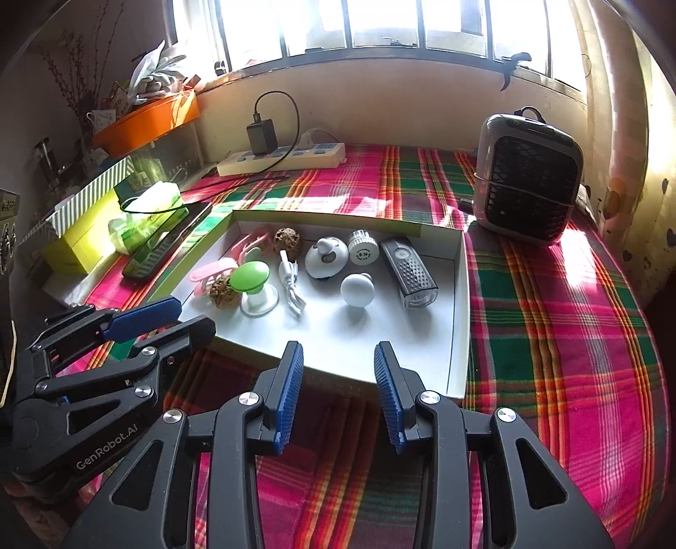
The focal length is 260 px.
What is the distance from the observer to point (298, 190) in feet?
1.153

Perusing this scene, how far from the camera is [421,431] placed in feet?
0.218

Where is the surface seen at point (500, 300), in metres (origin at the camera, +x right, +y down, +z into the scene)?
(0.138, 0.014, 0.188)

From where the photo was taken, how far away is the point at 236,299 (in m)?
0.205

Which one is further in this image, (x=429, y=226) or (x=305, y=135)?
(x=305, y=135)

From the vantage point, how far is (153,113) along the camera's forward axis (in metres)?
0.325

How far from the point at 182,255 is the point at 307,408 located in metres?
0.249

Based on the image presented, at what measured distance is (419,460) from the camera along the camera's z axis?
119 mm

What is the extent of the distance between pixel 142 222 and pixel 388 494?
0.433 m

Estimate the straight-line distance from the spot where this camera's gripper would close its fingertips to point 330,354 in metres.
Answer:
0.047

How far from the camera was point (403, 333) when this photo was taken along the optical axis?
17.8 centimetres

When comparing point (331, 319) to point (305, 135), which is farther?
point (305, 135)

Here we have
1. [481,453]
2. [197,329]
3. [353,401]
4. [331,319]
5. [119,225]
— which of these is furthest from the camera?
[119,225]

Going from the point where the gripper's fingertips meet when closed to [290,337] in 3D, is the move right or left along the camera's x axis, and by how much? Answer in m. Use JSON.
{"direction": "left", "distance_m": 0.035}

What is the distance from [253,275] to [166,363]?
10.1 centimetres

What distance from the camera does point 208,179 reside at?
1.547 ft

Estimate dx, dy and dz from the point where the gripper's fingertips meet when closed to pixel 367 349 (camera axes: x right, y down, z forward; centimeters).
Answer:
(2.1, 0.9, 4.4)

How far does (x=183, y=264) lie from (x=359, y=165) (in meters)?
0.323

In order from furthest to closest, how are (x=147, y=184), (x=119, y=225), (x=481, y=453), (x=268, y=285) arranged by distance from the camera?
(x=147, y=184) → (x=119, y=225) → (x=268, y=285) → (x=481, y=453)

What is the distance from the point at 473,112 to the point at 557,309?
0.410 metres

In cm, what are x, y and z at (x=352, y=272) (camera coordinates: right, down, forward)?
(1.4, -1.0, 22.6)

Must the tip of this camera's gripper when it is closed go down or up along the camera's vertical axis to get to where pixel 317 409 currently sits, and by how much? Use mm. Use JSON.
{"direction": "down", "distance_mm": 42}

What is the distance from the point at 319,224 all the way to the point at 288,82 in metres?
0.403

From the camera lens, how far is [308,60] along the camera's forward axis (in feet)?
1.223

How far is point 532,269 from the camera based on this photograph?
0.206 m

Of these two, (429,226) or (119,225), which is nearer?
(429,226)

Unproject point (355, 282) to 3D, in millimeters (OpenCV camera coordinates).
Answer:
(14, 0, 186)
